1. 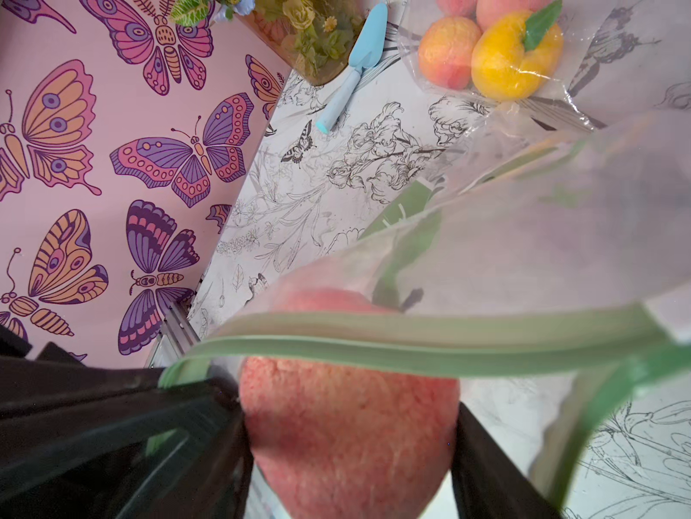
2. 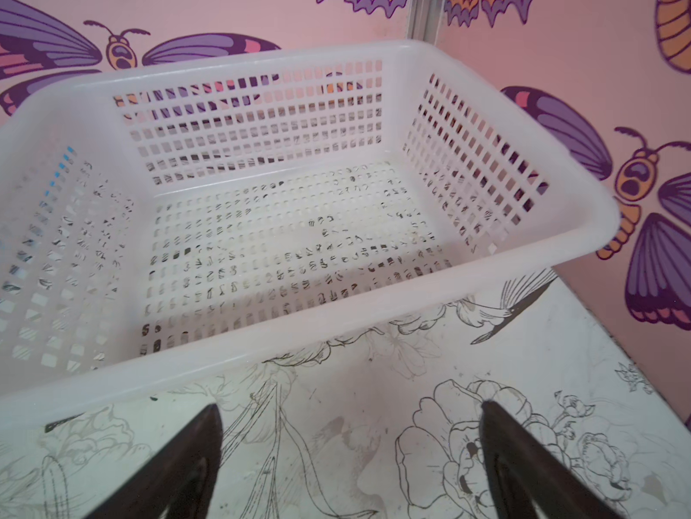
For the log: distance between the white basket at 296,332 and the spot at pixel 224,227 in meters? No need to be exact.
approx 0.20 metres
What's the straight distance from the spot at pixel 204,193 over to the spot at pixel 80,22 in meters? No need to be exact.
I get 0.23 metres.
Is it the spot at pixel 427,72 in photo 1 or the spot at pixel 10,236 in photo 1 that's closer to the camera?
the spot at pixel 427,72 in photo 1
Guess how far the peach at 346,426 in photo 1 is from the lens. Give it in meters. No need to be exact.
The depth is 0.07 metres.
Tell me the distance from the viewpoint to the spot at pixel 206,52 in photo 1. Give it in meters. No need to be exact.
Roughly 0.58 metres.
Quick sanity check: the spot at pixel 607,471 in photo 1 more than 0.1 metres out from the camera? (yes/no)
Yes
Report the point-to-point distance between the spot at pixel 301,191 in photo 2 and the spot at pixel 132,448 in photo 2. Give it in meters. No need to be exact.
Around 0.24 metres, point to point.
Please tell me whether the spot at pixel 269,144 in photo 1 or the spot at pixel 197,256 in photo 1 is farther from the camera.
The spot at pixel 197,256 in photo 1 is the more distant one.
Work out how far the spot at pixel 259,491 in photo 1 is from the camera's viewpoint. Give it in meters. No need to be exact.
Estimated at 0.40 metres.
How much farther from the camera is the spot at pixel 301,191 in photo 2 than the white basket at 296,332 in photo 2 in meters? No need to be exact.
About 0.20 metres further away.
